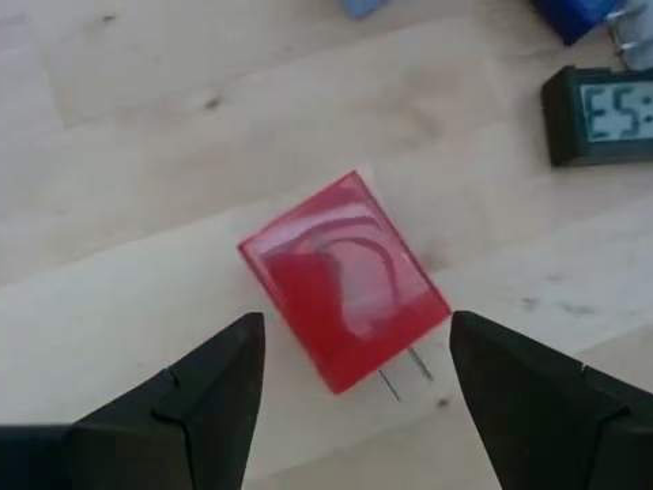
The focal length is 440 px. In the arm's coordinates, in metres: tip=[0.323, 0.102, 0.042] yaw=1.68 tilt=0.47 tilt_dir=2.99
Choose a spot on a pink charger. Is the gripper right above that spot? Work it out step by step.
Pink charger: pixel (358, 300)
Where the gripper would land: (339, 321)
Error right in the image ≈ 0.006 m
Error up in the image ≈ 0.005 m
Image right, in the arm's axes = (cos(yaw), sin(yaw)) = (cos(1.68), sin(1.68)) = (-0.109, 0.994)
Image up, in the arm's axes = (-sin(yaw), cos(yaw)) = (-0.994, -0.109)
Move = error right × image right + error up × image up = 0.006 × (-0.109, 0.994) + 0.005 × (-0.994, -0.109) = (-0.006, 0.005) m
Goal = tip + move = (0.323, 0.102) + (-0.006, 0.005) = (0.317, 0.107) m
Length of the move = √((-0.006)² + 0.005²) = 0.008 m
Lined up (within 0.02 m)? 0.008 < 0.02, so yes
